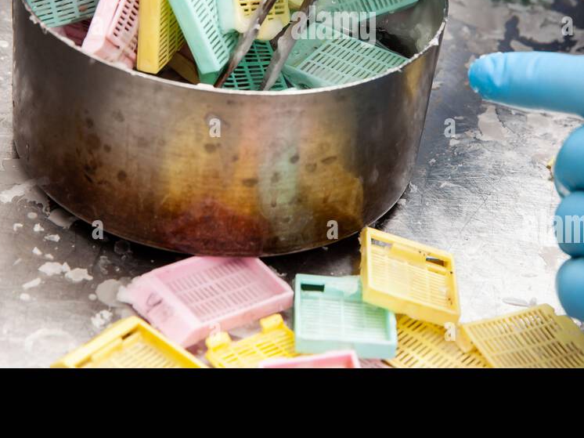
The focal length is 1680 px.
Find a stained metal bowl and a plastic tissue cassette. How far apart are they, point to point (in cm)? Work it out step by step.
Stained metal bowl: at (222, 139), depth ≈ 44.3 cm
Plastic tissue cassette: at (207, 295), depth ≈ 45.4 cm
Gap across the image ≈ 4.3 cm
Depth gap = 45.4 − 44.3 = 1.1 cm
Total distance = √(gap across the image² + depth gap²) = √(4.3² + 1.1²) = 4.4 cm
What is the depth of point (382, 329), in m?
0.447
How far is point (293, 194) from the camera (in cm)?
46.0
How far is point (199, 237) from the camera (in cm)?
46.2
